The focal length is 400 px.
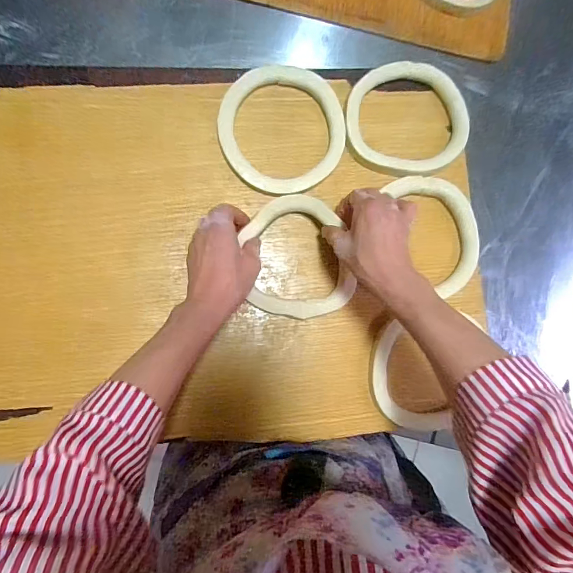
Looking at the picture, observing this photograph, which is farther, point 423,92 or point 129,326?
point 423,92

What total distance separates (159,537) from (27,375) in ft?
0.740

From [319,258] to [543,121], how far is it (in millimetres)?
384

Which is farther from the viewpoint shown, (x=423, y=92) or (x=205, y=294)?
(x=423, y=92)

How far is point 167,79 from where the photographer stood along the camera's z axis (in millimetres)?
512

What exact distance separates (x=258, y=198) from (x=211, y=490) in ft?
1.078

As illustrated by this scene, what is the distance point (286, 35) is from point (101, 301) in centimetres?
41.3

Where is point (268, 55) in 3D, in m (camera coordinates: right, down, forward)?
(-0.024, -0.305, 0.532)

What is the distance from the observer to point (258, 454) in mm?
444

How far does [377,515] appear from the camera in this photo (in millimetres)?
235

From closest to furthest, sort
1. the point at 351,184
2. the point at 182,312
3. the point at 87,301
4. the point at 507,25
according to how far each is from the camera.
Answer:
the point at 182,312
the point at 87,301
the point at 351,184
the point at 507,25

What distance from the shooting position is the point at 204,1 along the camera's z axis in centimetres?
51.8

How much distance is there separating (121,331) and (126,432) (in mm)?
191

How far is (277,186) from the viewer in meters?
0.500

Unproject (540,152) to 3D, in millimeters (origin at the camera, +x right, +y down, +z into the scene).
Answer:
(357, -189, 567)

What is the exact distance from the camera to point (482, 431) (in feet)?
1.006

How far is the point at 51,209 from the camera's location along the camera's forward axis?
46.0 cm

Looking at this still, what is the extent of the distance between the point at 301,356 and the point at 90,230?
289 mm

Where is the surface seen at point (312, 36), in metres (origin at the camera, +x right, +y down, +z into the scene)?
(0.035, -0.333, 0.538)

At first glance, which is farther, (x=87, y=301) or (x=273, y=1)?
(x=273, y=1)

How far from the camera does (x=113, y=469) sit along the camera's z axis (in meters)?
0.283

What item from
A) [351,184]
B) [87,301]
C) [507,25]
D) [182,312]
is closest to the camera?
[182,312]

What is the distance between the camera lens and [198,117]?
0.504 meters
